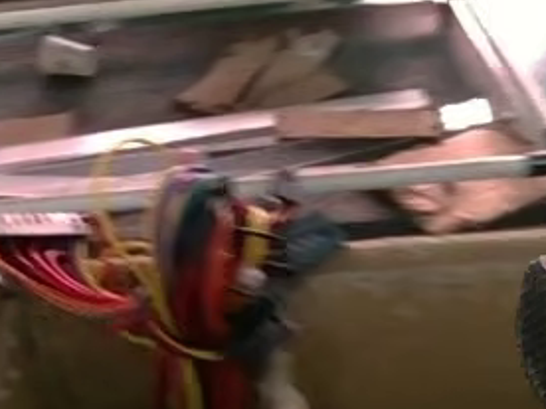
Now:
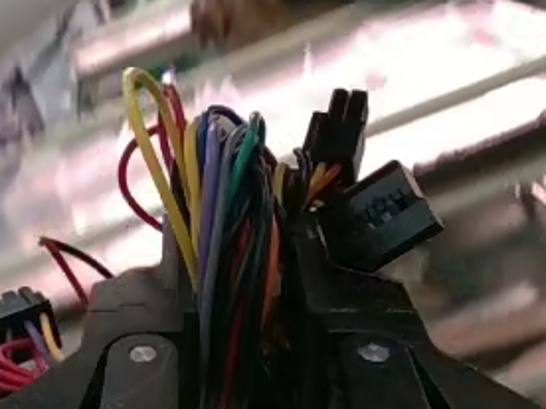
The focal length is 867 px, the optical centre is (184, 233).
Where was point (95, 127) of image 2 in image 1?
out of view
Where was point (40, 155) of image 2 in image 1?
out of view
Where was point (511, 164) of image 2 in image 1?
out of view
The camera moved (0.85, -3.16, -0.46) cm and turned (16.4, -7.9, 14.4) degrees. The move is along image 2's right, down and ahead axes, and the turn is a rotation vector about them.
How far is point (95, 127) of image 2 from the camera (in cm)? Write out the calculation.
Match in image 1: out of view, so can't triangulate
Depth ~ 167.3 cm
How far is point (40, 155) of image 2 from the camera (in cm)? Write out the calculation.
Match in image 1: out of view, so can't triangulate
Depth ~ 166.5 cm
